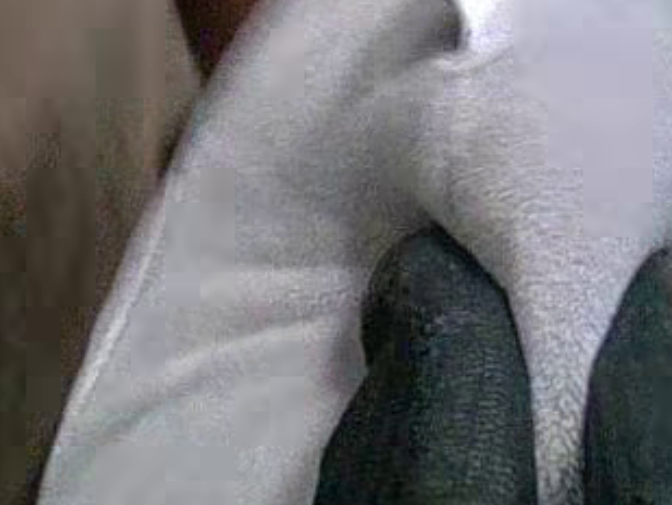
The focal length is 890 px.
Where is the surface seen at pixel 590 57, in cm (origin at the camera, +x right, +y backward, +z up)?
(2.8, -9.4, 2.1)

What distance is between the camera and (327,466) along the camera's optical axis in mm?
68

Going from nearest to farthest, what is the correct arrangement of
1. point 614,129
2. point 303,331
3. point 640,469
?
point 640,469, point 614,129, point 303,331

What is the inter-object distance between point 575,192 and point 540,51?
0.078ft

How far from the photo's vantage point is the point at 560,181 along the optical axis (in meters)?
0.077

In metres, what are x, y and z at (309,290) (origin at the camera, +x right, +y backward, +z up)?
(-0.003, -0.120, -0.005)

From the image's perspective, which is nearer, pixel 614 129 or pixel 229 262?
pixel 614 129

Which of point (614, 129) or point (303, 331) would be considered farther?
point (303, 331)

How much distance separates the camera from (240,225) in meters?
0.138

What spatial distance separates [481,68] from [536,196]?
0.072 feet

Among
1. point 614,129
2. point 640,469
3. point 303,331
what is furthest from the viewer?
point 303,331

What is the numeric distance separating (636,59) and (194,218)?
7.9 centimetres

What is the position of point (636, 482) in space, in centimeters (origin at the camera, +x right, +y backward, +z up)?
(2.0, -6.0, -1.6)

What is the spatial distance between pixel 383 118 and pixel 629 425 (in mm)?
60

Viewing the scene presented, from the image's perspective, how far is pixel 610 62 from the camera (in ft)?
0.307

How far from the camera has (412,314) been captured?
0.070 m

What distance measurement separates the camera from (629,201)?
0.254 feet

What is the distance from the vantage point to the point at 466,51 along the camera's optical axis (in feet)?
0.322

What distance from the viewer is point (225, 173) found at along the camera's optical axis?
0.484 feet

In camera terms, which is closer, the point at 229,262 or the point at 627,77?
the point at 627,77

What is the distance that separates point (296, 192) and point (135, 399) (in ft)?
0.121

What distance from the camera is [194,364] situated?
0.128 metres
